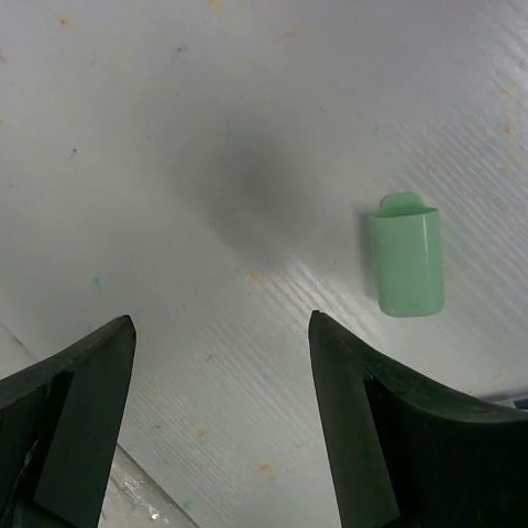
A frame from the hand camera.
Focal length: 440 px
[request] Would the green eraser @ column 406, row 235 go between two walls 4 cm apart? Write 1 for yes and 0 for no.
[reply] 1
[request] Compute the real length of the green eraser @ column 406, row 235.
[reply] 5.0 cm or so.
